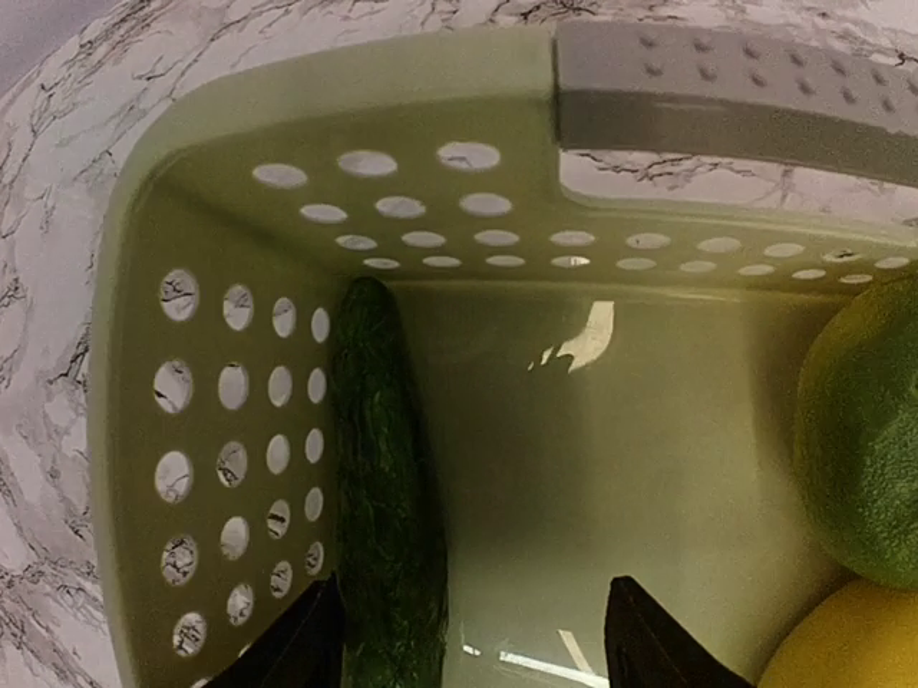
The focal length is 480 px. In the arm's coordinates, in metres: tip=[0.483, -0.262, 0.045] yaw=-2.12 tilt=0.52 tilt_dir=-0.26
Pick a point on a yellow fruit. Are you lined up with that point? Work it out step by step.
Yellow fruit: at (842, 637)
Spot straight below the gripper: (491, 556)
Error right in the picture ~ 0.092 m
Error up in the picture ~ -0.020 m
Picture right, in the arm's axes = (cos(yaw), sin(yaw)) = (cos(-2.12), sin(-2.12)) = (-0.522, -0.853)
Picture up, in the arm's axes = (-sin(yaw), cos(yaw)) = (0.853, -0.522)
Move = error right * picture right + error up * picture up = 0.092 * (-0.522, -0.853) + (-0.020) * (0.853, -0.522) = (-0.065, -0.068) m
Target = tip + move = (0.483, -0.262) + (-0.065, -0.068) = (0.418, -0.330) m
Length of the move = sqrt((-0.065)**2 + (-0.068)**2) = 0.094 m
Lined up (within 0.02 m)? 0.094 >= 0.02, so no
